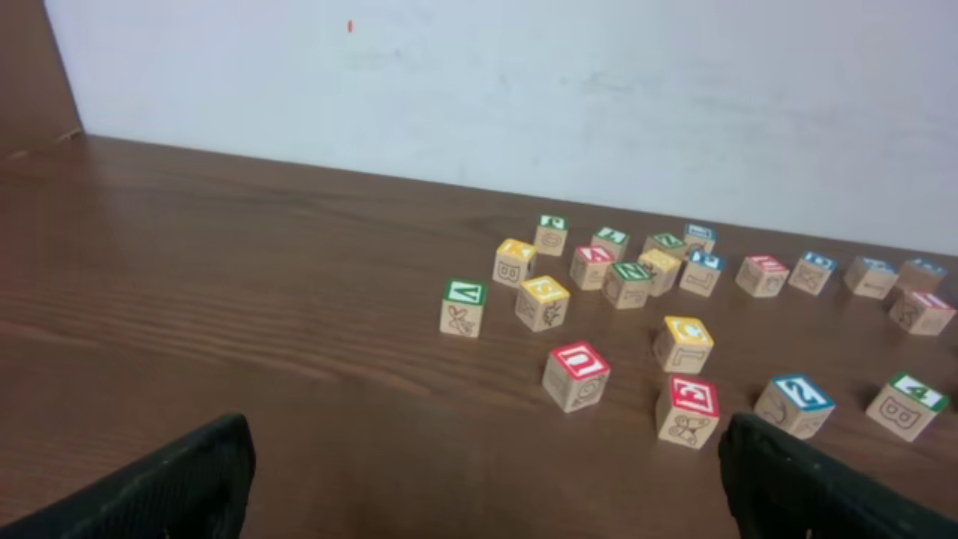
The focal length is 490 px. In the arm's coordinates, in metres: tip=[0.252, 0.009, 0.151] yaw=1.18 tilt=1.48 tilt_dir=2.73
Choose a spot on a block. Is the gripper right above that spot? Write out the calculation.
Block: pixel (909, 403)
Where the gripper would land: below the image
Error right in the image ≈ 0.313 m
Error up in the image ≈ 0.169 m
Image right, in the arm's axes = (cos(yaw), sin(yaw)) = (cos(1.18), sin(1.18)) = (0.381, 0.925)
Image up, in the arm's axes = (-sin(yaw), cos(yaw)) = (-0.925, 0.381)
Move = error right × image right + error up × image up = 0.313 × (0.381, 0.925) + 0.169 × (-0.925, 0.381) = (-0.037, 0.354) m
Target = tip + move = (0.252, 0.009) + (-0.037, 0.354) = (0.215, 0.363) m
Distance to move = √((-0.037)² + 0.354²) = 0.356 m
Lined up (within 0.02 m)? 0.356 ≥ 0.02, so no
